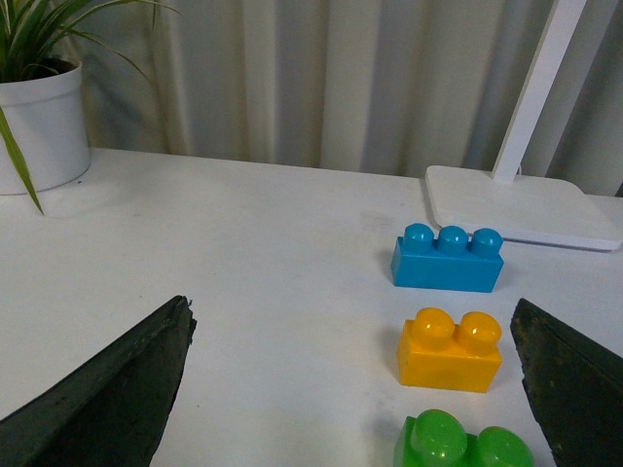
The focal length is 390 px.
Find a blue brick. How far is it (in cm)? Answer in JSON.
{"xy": [448, 257], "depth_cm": 36.0}
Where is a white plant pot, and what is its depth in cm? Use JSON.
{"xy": [39, 127], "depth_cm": 44.9}
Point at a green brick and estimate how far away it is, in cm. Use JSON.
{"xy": [466, 443], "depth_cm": 20.3}
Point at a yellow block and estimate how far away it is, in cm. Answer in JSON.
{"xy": [450, 351], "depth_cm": 26.7}
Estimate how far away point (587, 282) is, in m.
0.402
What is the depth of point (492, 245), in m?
0.356
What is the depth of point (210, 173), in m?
0.571
